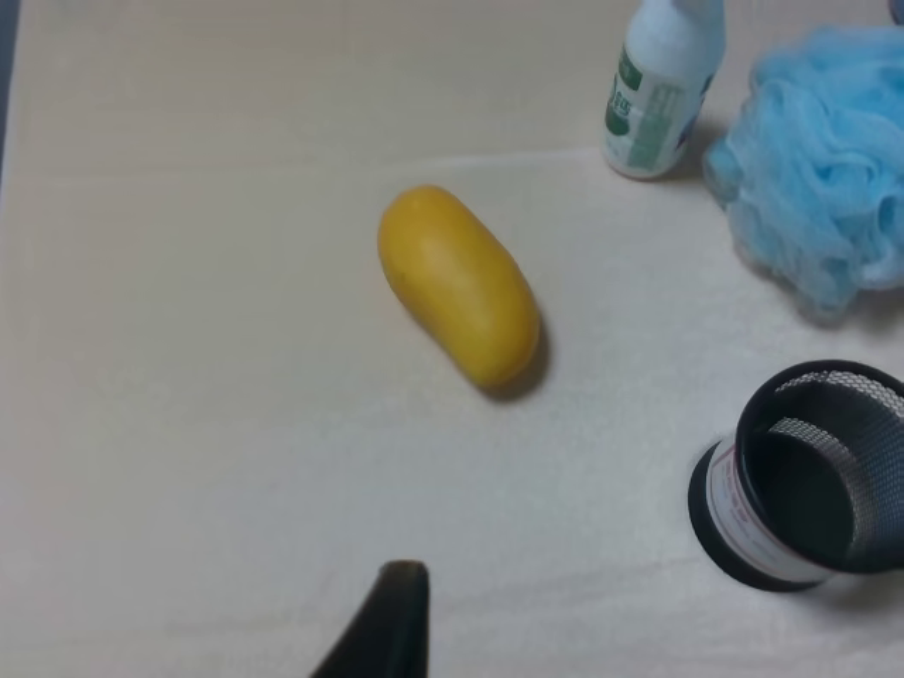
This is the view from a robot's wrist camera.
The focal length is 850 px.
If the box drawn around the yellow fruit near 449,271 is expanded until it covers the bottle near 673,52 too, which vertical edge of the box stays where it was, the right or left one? left
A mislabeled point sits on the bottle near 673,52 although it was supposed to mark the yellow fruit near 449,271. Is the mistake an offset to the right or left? right
